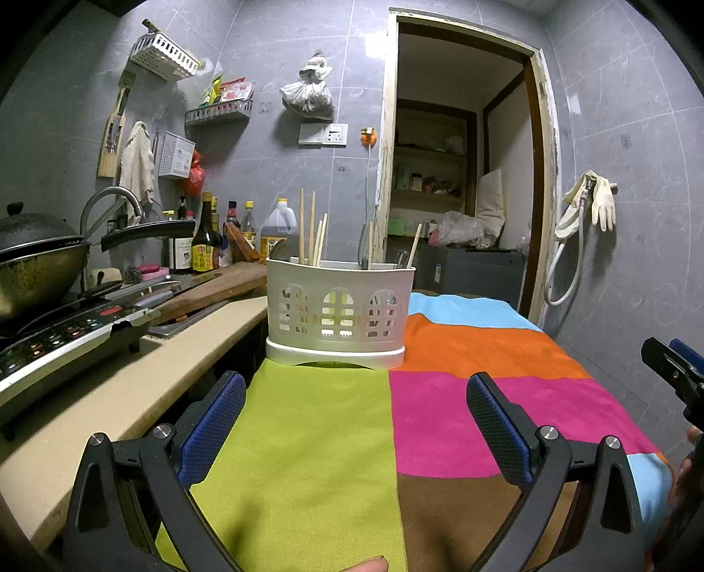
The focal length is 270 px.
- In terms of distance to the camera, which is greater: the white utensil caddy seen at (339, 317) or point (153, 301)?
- Point (153, 301)
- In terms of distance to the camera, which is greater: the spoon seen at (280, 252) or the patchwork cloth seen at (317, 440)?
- The spoon
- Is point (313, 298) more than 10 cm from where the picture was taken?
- Yep
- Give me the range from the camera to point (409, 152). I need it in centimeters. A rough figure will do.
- 200 cm
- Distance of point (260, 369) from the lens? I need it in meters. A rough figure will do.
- 0.31 m
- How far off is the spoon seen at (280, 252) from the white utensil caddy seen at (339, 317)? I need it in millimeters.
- 113 mm
